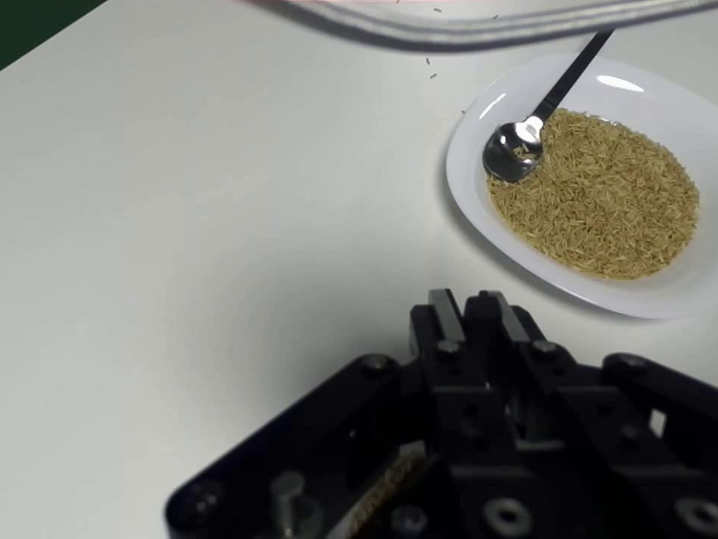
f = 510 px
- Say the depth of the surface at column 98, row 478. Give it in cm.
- approx. 28.9 cm
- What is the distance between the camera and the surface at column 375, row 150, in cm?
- approx. 40.2 cm
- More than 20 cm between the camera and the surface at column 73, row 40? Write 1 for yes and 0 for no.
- 1
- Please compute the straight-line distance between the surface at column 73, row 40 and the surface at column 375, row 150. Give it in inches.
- approx. 11.4 in
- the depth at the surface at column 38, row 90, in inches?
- approx. 16.8 in
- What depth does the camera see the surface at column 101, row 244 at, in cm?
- approx. 35.9 cm
